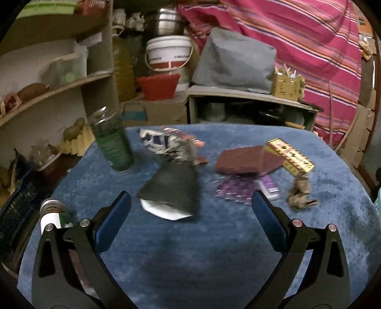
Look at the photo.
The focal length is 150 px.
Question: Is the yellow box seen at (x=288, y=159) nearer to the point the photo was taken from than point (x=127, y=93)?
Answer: Yep

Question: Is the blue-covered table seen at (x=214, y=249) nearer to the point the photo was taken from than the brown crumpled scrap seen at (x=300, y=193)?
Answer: Yep

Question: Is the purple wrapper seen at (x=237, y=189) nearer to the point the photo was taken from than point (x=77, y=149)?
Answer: Yep

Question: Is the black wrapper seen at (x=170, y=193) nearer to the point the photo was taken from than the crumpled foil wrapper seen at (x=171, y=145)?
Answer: Yep

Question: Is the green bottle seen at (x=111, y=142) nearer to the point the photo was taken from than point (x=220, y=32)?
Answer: Yep

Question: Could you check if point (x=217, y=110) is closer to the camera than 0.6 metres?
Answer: Nope

